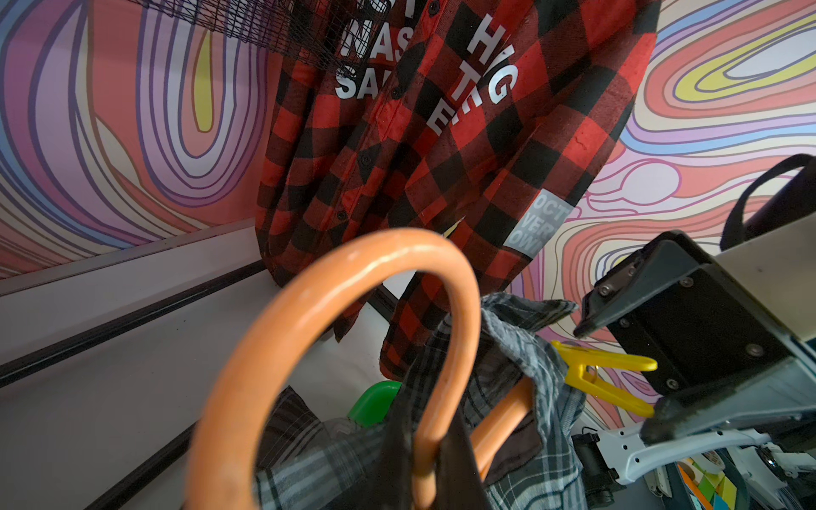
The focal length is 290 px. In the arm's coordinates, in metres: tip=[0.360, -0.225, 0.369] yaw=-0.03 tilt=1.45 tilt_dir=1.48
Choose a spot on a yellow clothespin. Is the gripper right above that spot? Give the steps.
Yellow clothespin: at (579, 358)
Going straight down, the gripper lands at: (409, 412)
Gap right in the image ~ 0.096 m
Gap up in the image ~ 0.045 m
Image right, in the arm's axes = (cos(yaw), sin(yaw)) = (cos(-0.03), sin(-0.03)) = (1.000, -0.030)
Image up, in the arm's axes = (-sin(yaw), cos(yaw)) = (0.030, 1.000)
Move = gap right * image right + gap up * image up = 0.096 * (1.000, -0.030) + 0.045 * (0.030, 1.000) = (0.097, 0.042) m
Goal = tip + move = (0.360, -0.225) + (0.097, 0.042) = (0.457, -0.183) m
Distance to move = sqrt(0.097**2 + 0.042**2) = 0.106 m
Lined up (within 0.02 m)? 0.106 >= 0.02, so no
